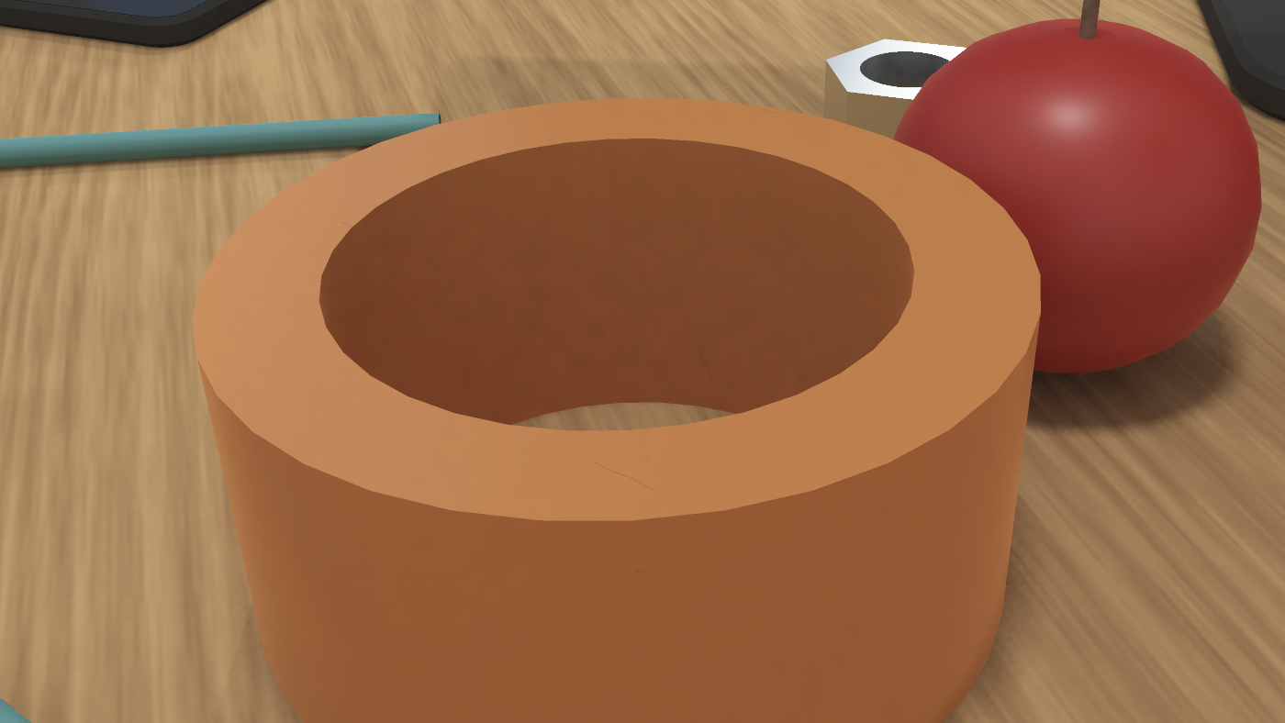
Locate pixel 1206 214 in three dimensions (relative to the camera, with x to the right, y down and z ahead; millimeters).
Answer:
(84, -22, 224)

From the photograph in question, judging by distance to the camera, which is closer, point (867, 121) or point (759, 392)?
point (759, 392)

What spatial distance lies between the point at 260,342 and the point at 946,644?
90 mm

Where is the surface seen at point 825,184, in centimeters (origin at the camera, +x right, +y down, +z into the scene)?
(2.6, -2.5, 21.5)

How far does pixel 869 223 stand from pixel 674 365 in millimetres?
51

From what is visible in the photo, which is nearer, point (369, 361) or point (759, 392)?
point (369, 361)

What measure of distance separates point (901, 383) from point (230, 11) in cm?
30.0

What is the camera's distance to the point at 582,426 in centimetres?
24.7

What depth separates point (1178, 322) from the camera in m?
0.234

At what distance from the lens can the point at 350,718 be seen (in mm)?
181

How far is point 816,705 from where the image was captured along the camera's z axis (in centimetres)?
17.0

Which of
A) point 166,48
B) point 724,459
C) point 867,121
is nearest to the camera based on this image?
point 724,459

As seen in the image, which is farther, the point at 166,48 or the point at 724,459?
the point at 166,48

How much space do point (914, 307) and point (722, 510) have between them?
0.046 metres

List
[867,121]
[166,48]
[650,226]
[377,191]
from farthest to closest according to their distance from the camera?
[166,48], [867,121], [650,226], [377,191]

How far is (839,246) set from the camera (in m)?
0.218

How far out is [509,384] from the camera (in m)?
0.244

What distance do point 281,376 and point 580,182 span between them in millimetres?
71

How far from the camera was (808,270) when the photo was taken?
22.5 centimetres

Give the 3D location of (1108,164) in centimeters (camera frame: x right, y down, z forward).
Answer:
(6.8, -2.9, 22.0)

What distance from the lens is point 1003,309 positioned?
0.595ft

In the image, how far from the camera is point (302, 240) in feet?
0.664

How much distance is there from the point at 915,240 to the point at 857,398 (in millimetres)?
38
